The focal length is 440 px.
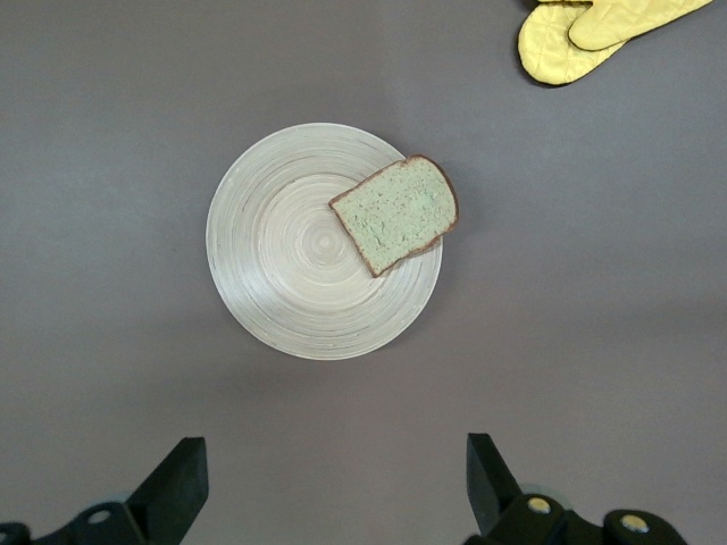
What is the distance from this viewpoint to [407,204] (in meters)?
0.532

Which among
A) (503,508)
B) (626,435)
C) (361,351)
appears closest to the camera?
(503,508)

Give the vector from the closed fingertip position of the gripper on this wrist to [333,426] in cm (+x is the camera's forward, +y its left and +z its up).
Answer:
(46.5, 3.8, -15.1)

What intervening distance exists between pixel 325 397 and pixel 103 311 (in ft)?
1.107

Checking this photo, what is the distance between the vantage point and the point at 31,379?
0.639m

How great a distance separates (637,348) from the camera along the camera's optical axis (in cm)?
59.1

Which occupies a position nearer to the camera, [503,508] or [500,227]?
[503,508]

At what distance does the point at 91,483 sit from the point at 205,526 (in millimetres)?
183

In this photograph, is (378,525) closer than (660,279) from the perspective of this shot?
No

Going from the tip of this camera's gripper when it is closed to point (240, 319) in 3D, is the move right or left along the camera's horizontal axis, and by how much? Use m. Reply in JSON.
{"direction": "left", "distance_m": 0.157}

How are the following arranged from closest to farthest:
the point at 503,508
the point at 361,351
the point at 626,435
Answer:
the point at 503,508 < the point at 361,351 < the point at 626,435

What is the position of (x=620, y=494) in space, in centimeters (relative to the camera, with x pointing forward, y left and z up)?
(62.4, -36.3, -31.1)

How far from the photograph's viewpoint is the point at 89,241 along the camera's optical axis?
0.607 metres

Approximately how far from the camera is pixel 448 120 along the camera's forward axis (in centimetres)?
56.6

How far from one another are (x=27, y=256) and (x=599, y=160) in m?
0.784

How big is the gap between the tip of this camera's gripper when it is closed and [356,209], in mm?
417

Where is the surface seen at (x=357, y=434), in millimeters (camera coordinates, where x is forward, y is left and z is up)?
(630, 14, -225)

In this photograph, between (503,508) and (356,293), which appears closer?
(503,508)

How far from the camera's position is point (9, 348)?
633mm

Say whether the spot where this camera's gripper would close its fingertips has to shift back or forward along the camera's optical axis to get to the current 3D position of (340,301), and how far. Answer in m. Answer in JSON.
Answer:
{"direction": "forward", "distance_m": 0.429}

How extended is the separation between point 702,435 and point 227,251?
27.42 inches

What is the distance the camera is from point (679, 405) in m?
0.602

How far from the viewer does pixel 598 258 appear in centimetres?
57.5

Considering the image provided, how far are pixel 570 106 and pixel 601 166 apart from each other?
86mm

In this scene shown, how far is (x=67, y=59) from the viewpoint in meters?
0.574

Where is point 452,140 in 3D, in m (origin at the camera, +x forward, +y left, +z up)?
(0.569, -0.111, 0.178)

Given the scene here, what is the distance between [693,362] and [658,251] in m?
0.164
